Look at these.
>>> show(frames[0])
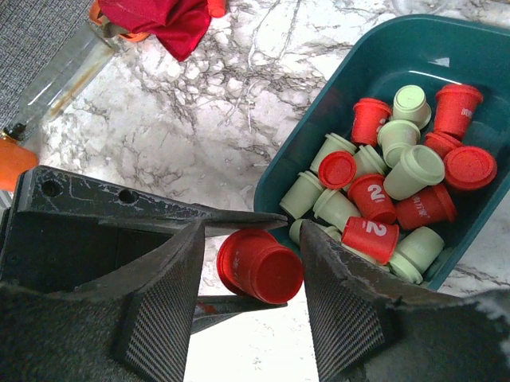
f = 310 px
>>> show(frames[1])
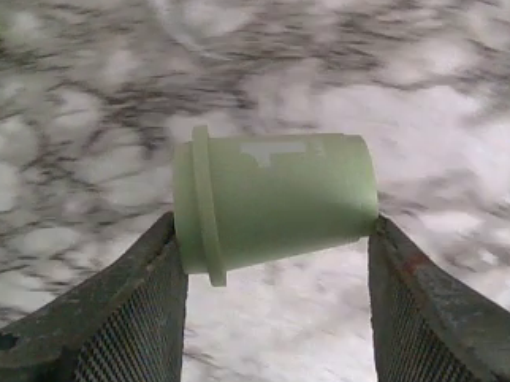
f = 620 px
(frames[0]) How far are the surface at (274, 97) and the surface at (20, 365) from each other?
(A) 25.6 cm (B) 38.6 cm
B
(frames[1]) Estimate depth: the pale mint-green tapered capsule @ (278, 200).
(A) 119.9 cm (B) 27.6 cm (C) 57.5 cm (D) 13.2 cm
D
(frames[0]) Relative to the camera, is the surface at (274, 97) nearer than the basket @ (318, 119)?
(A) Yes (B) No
B
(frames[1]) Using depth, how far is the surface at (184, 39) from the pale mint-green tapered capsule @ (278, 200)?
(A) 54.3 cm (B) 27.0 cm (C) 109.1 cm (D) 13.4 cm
D
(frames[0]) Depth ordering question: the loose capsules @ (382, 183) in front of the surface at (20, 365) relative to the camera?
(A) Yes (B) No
B
